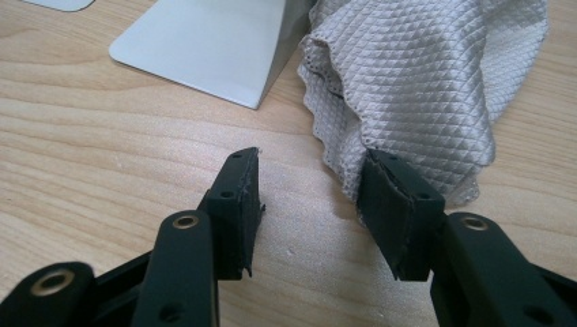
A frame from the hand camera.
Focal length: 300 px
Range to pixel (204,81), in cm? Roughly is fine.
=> 14 centimetres.
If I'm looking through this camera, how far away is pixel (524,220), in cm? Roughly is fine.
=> 11 centimetres.
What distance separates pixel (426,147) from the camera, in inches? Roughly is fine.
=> 3 inches.
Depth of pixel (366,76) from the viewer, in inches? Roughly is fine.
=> 4 inches.
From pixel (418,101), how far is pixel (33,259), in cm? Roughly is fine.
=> 13 centimetres.
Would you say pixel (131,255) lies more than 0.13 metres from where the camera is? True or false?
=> False.
